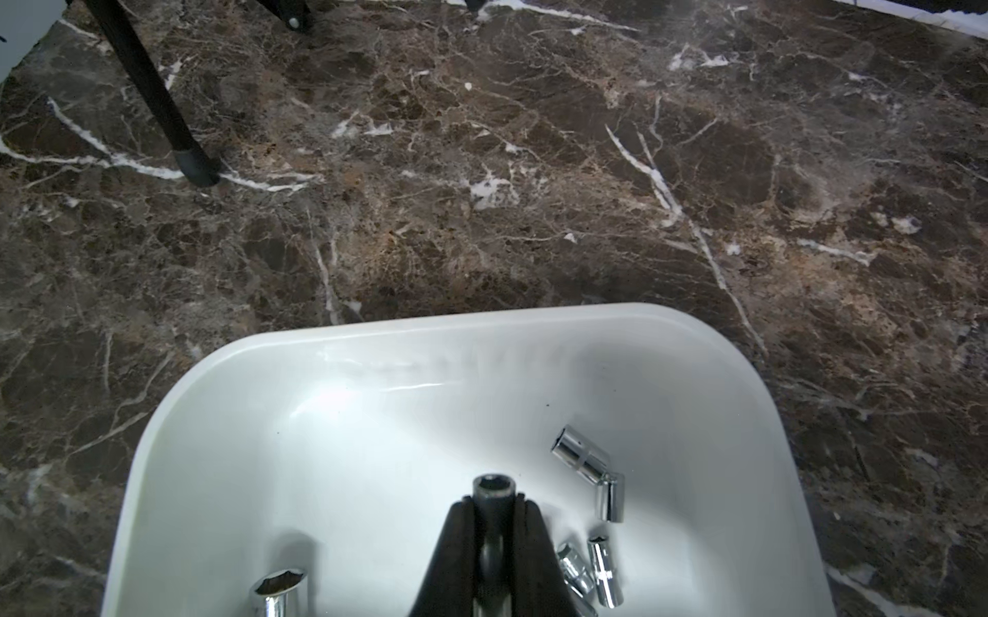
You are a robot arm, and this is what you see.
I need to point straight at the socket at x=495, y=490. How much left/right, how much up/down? Move the gripper 0.1 cm to the right and 1.2 cm up.
